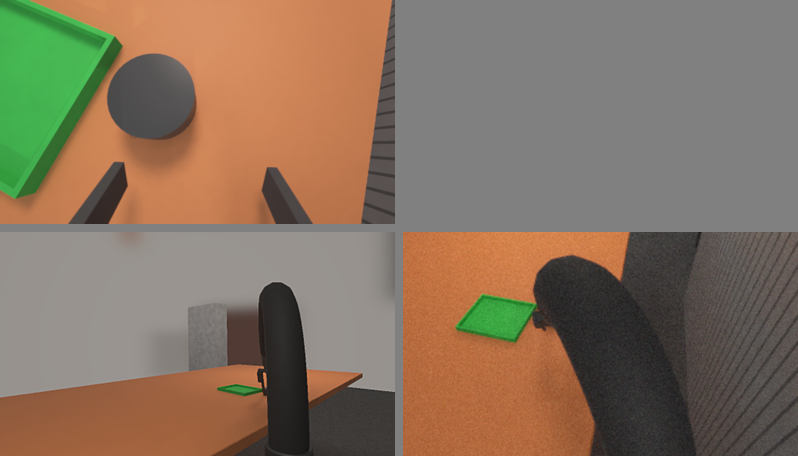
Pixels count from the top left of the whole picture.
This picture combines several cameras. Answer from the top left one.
At what distance from the camera does the cylinder seen at (152, 97) appear? Answer in a sentence.
The distance between the camera and the cylinder seen at (152, 97) comes out to 4.1 in.
How far away does the surface at (136, 95) sit from the point where this was shot? Answer in a sentence.
Seen from the camera, the surface at (136, 95) lies at a depth of 4.2 in.
So is the surface at (309, 113) further from the camera than 9 in, would you say? Write 1 for yes and 0 for no.
0
Is the surface at (336, 108) in excess of 3 in from the lens? Write 1 for yes and 0 for no.
1
